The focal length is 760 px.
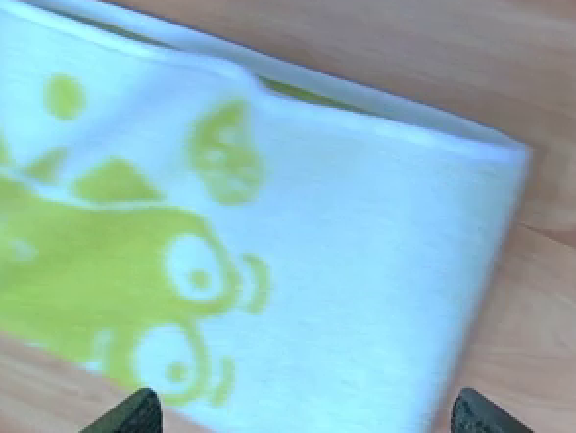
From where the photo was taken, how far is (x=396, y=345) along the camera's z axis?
0.800ft

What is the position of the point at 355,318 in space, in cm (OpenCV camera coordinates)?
(2.2, 3.4, 24.7)

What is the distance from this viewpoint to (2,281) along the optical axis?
282 millimetres

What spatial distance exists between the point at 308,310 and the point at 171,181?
0.200ft

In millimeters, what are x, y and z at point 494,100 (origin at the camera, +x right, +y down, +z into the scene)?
(60, -33, 223)

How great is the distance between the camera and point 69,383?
30.0cm

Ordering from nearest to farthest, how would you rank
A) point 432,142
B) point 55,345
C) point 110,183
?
point 432,142
point 110,183
point 55,345

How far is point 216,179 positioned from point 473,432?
133 mm

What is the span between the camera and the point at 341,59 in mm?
237

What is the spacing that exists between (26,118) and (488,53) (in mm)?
154

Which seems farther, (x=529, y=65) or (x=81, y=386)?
(x=81, y=386)

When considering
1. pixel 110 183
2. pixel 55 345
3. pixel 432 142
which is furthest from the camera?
pixel 55 345

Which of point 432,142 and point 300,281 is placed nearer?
point 432,142

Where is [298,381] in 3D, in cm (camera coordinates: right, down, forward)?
(0.4, 5.6, 25.6)

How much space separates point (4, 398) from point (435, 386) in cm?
18.4

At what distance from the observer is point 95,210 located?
256mm

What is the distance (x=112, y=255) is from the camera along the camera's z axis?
263 millimetres

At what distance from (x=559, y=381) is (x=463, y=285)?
0.04 metres

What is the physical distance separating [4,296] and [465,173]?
0.576ft

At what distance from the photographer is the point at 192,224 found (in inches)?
9.94

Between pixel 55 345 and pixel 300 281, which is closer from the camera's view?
pixel 300 281

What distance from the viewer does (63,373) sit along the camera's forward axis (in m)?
0.30

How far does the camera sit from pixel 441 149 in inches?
8.57
